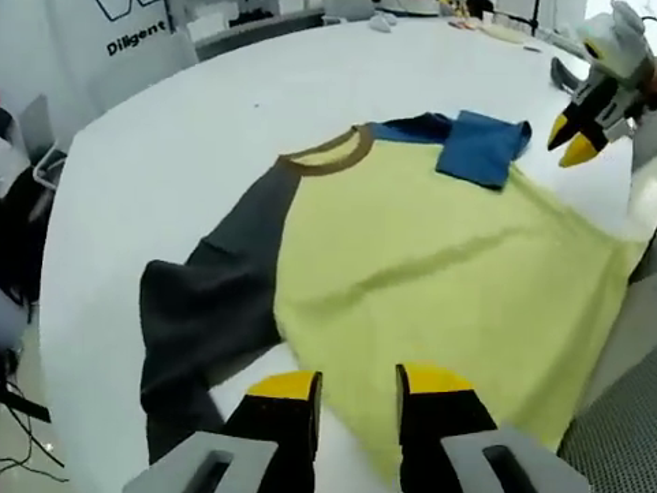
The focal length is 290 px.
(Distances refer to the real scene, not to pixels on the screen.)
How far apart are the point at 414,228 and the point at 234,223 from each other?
184mm

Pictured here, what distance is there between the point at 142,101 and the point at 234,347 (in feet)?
2.68

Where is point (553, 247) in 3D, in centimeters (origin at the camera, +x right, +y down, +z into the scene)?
(23.5, 0.3, 23.8)

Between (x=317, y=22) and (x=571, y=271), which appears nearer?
(x=571, y=271)

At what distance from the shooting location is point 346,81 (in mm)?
516

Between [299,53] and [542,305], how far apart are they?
2.679 ft

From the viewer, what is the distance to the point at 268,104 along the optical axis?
0.48m

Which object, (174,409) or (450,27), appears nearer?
(174,409)

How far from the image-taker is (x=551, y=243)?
24.1 cm

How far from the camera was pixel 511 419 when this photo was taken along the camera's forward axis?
0.503ft

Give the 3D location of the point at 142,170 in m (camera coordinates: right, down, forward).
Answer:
(-0.311, -0.122, 0.398)

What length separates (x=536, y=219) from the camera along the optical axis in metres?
0.26

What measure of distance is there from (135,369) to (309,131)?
1.215 feet

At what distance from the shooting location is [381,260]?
9.92 inches

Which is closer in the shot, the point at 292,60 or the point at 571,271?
the point at 571,271

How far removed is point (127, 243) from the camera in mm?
301

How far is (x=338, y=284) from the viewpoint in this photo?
241mm

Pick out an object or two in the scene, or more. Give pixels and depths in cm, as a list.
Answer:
- brown collar (328, 153): 35.2 cm
- garment (444, 280): 23.3 cm
- white table (185, 144): 42.6 cm
- dark grey sleeve (205, 314): 22.9 cm
- blue sleeve (478, 146): 32.7 cm
